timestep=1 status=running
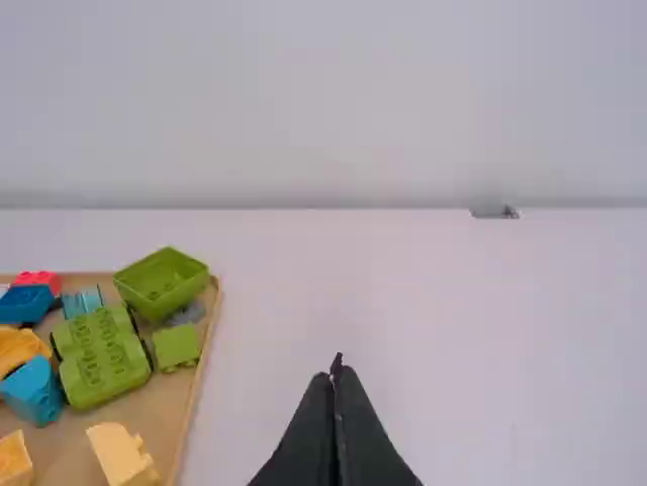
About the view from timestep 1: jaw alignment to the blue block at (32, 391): left by 0.205 m, down by 0.133 m
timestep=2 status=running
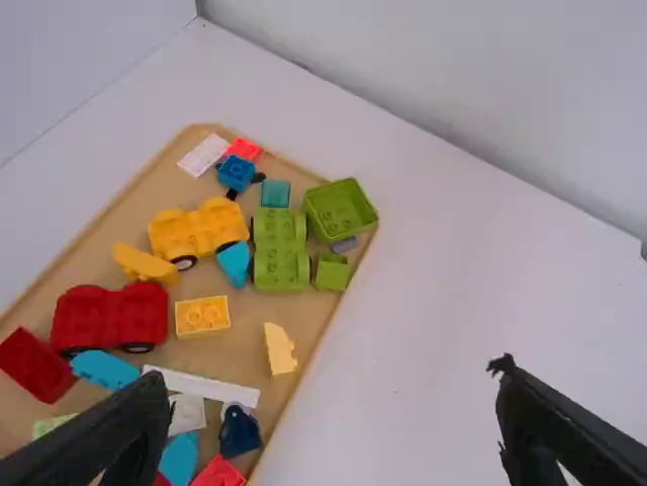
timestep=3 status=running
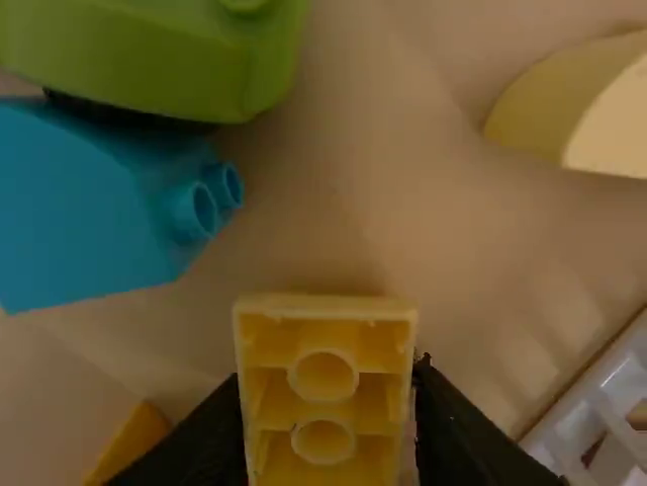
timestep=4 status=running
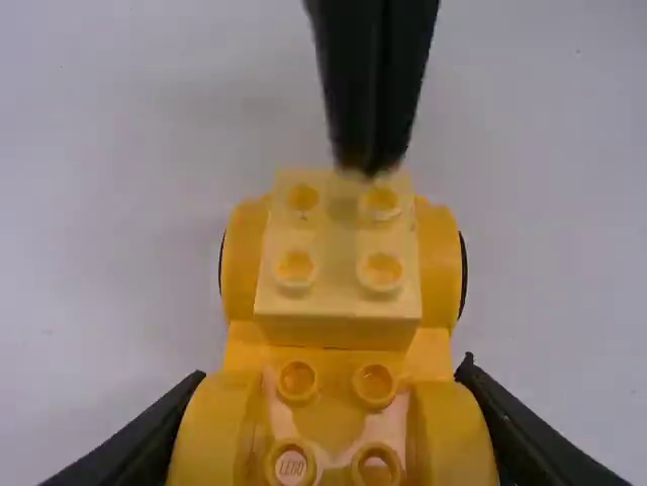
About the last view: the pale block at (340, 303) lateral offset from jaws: right by 0.001 m
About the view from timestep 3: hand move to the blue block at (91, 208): left by 0.033 m, up by 0.054 m, back by 0.020 m
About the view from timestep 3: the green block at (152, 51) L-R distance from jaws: left by 0.023 m
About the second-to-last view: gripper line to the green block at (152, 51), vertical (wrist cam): up by 0.073 m
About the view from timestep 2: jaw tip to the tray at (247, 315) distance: 0.315 m
